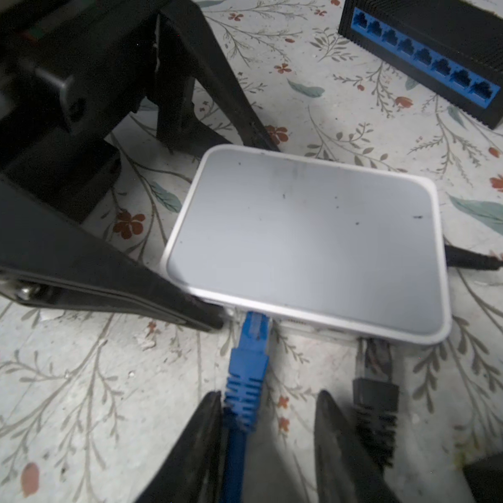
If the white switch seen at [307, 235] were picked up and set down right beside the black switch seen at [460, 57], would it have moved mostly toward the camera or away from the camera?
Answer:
away from the camera
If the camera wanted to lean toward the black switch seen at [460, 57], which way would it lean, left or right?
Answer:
right
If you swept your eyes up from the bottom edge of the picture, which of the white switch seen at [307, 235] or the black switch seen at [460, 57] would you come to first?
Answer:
the white switch
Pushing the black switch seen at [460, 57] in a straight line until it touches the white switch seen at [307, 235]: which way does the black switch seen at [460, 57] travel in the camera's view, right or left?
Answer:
left
